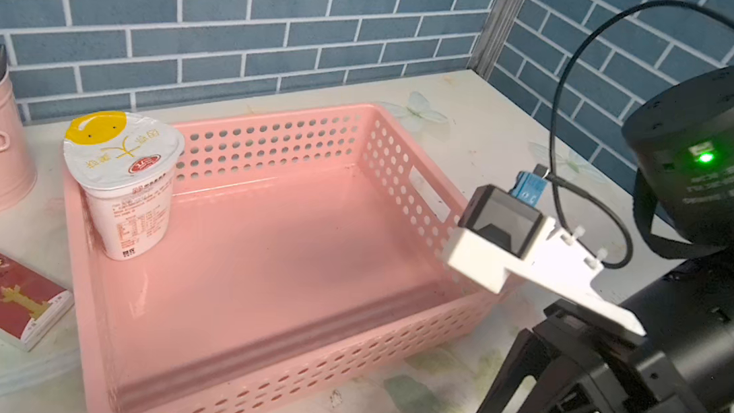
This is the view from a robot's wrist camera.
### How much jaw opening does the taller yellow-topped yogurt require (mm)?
79mm.

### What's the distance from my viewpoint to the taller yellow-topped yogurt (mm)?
342mm.

